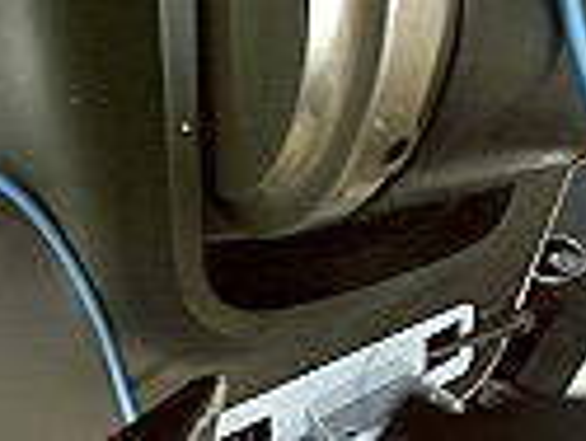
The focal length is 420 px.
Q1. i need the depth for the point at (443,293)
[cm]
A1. 26.3cm

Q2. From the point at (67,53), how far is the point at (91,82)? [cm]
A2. 1.0cm

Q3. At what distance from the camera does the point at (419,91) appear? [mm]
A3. 91mm

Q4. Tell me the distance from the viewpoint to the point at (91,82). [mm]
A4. 125mm

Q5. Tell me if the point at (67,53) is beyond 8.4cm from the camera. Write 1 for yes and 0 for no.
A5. 1

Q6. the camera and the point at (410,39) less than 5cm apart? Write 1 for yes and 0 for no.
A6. 0

